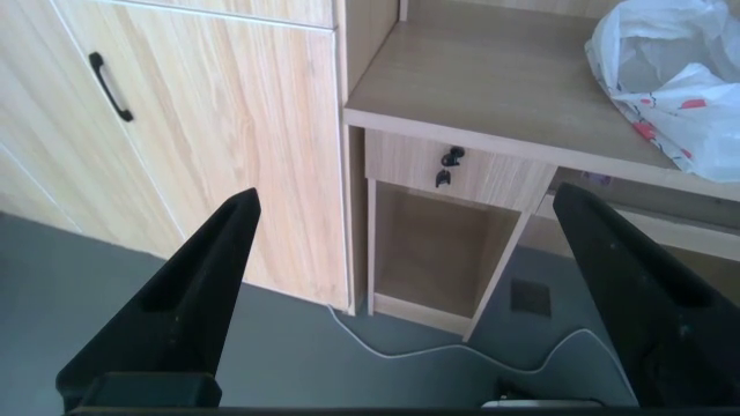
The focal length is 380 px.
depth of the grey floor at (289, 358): 0.999 m.
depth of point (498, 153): 0.541 m.
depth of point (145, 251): 1.199 m.
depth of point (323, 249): 0.826 m.
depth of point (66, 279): 1.153 m.
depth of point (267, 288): 1.048 m.
